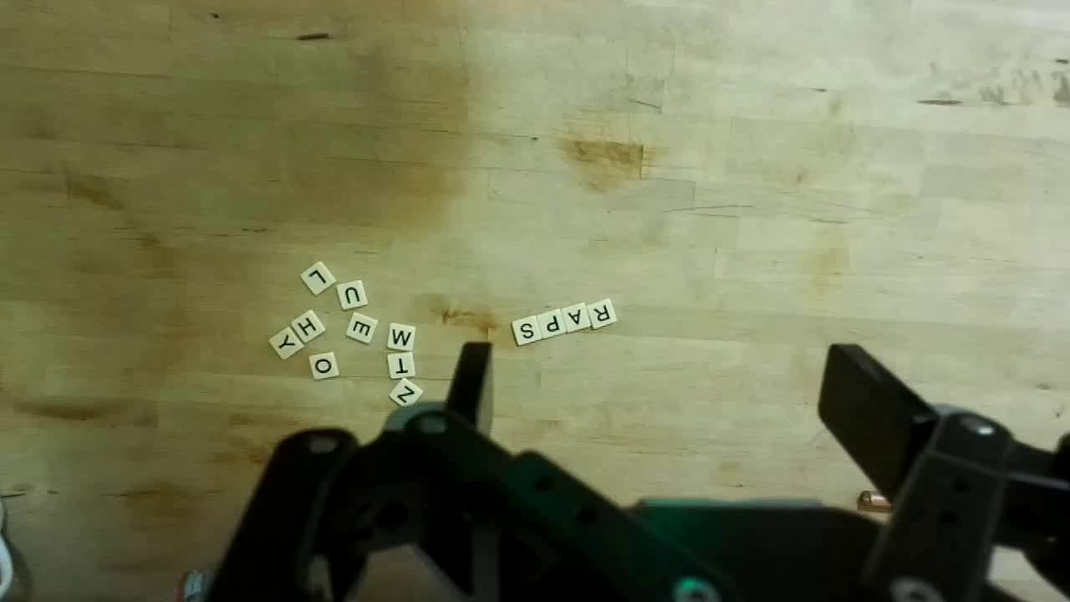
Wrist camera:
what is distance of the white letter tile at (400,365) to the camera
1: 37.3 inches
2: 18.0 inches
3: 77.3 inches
2
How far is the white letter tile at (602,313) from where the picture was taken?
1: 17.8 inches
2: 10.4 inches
1
